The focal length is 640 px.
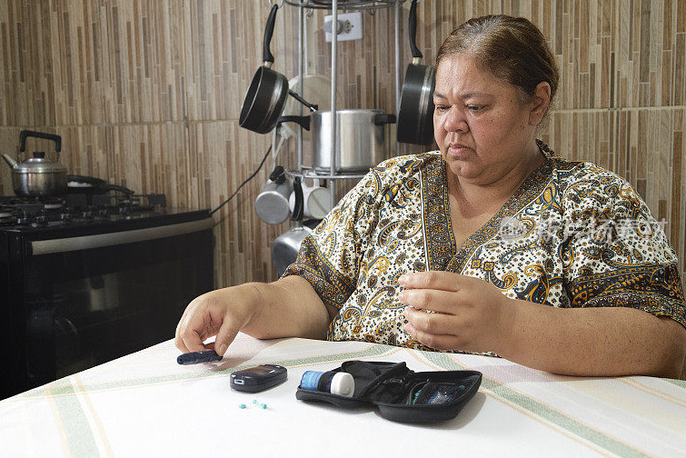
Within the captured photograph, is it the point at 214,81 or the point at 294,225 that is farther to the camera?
the point at 214,81

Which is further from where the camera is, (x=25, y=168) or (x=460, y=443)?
(x=25, y=168)

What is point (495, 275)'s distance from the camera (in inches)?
44.3

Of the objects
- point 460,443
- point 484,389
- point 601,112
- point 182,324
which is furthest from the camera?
point 601,112

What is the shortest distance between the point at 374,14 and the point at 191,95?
853mm

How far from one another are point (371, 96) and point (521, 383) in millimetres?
1527

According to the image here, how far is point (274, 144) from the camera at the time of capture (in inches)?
92.8

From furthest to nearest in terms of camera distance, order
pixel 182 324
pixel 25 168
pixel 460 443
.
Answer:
pixel 25 168, pixel 182 324, pixel 460 443

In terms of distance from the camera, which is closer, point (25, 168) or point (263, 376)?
point (263, 376)

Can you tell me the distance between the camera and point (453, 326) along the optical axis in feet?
2.66

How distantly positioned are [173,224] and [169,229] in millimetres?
42

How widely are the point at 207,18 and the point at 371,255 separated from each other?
161 cm

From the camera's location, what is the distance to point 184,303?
2.48 m

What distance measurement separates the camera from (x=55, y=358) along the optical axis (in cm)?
200

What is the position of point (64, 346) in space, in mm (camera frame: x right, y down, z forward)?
(-890, 377, 2028)

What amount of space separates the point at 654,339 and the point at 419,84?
1.06m

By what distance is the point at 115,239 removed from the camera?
2133 mm

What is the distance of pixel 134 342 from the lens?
2.27 meters

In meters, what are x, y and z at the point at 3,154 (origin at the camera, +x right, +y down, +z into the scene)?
(-1.46, -0.32, 2.73)

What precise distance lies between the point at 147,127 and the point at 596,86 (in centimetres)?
177

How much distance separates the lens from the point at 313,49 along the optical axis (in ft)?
7.58

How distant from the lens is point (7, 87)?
8.99 ft

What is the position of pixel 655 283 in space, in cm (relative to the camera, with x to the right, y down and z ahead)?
(50, 9, 102)
